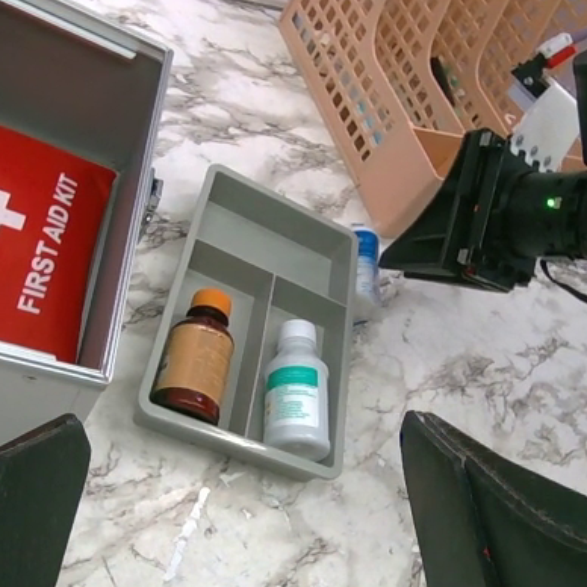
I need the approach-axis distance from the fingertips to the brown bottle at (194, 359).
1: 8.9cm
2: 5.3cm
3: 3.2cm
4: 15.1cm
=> 4
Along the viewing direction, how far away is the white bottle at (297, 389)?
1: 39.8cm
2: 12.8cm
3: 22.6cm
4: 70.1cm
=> 1
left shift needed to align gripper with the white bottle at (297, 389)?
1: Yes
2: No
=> 2
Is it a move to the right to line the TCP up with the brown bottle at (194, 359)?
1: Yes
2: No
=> 2
